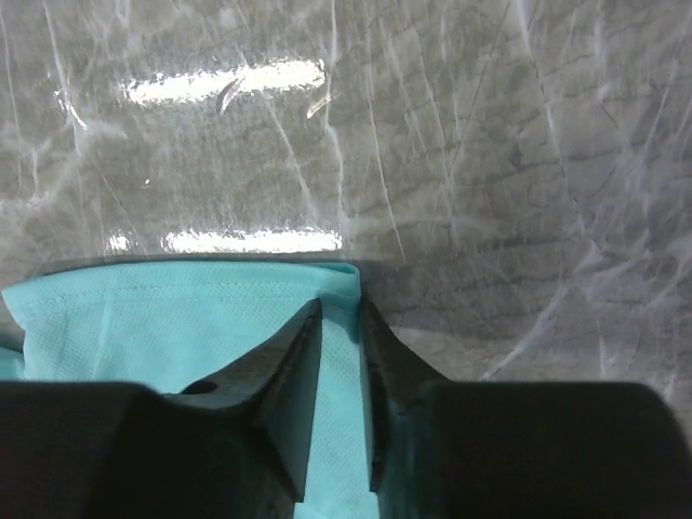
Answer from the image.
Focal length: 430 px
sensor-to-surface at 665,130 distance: 10.6 centimeters
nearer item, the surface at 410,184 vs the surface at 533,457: The surface at 533,457
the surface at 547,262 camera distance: 12.8 centimeters
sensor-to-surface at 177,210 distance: 15.2 centimeters
